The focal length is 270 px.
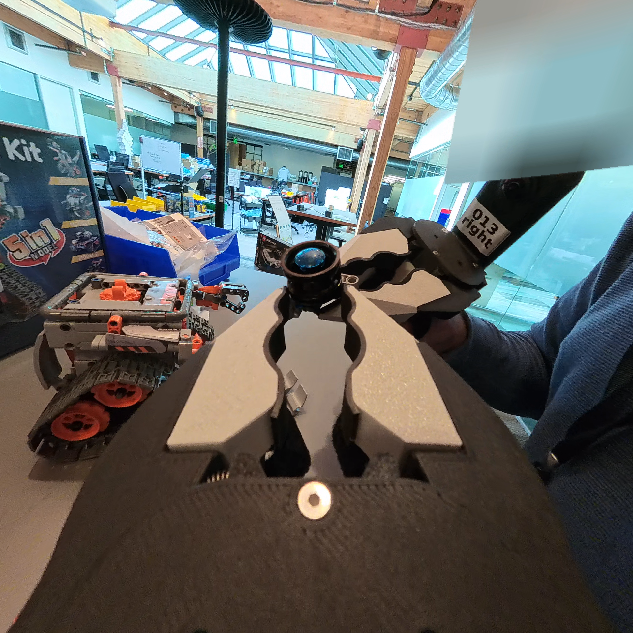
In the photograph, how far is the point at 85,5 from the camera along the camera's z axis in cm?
294.3

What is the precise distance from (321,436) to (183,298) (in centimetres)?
19.6

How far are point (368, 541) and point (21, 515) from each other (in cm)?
26.3

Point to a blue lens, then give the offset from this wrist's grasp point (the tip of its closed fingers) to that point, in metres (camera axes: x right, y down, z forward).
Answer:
(311,262), offset (-0.003, -0.011, -0.020)

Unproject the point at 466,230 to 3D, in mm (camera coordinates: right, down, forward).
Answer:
(127, -72, 225)

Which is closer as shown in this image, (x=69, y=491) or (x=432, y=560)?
(x=432, y=560)

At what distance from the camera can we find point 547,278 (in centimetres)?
257.0

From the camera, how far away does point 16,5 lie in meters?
3.820

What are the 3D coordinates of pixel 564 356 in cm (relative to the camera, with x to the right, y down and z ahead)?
(23.0, 3.7, 24.6)

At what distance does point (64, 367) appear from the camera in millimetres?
296

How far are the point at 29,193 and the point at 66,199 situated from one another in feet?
0.122

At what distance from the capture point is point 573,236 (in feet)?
7.629

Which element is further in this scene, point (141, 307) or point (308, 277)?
point (141, 307)

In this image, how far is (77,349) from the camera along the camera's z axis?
8.31 inches

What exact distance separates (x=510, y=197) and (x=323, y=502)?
0.222 meters

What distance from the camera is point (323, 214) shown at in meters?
2.947

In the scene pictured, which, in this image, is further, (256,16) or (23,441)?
(256,16)

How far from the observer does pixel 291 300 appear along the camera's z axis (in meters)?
0.143
